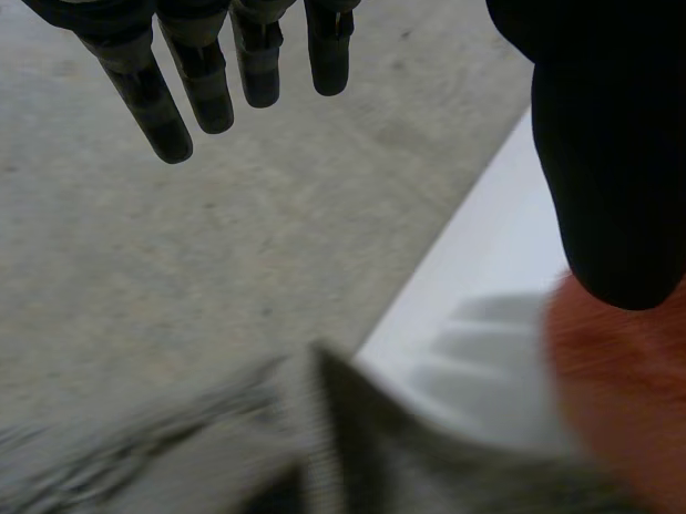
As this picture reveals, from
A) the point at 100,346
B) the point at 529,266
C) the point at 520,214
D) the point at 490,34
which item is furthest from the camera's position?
the point at 490,34

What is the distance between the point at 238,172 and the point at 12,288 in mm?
234

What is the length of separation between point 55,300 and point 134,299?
0.226 ft

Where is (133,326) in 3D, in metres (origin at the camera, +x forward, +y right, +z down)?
(0.412, -0.199, 0.066)

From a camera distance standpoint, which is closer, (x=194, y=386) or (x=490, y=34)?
(x=194, y=386)

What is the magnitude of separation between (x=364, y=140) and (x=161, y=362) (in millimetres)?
308

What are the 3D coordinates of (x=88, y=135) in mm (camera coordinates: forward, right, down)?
(424, -249, -119)

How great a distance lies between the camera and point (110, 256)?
16.35 inches

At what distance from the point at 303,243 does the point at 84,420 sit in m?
0.261

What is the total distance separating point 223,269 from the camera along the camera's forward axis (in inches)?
17.06

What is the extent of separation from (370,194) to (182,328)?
236 millimetres

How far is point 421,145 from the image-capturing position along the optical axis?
19.19 inches

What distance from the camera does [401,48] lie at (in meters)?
0.496

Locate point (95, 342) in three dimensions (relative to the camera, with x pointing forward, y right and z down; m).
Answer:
(0.405, -0.231, 0.080)

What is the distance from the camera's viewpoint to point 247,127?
17.87 inches

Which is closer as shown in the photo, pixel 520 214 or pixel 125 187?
pixel 520 214

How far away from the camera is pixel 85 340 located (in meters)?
0.403

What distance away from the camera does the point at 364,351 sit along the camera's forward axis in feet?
1.407

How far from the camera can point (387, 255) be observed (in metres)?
0.466

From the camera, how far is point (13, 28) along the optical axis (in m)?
0.423

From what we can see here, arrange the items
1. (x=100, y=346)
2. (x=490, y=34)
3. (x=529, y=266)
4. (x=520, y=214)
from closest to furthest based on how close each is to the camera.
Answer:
(x=529, y=266), (x=520, y=214), (x=100, y=346), (x=490, y=34)

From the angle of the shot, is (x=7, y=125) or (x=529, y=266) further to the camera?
(x=7, y=125)

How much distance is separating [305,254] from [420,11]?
0.318m
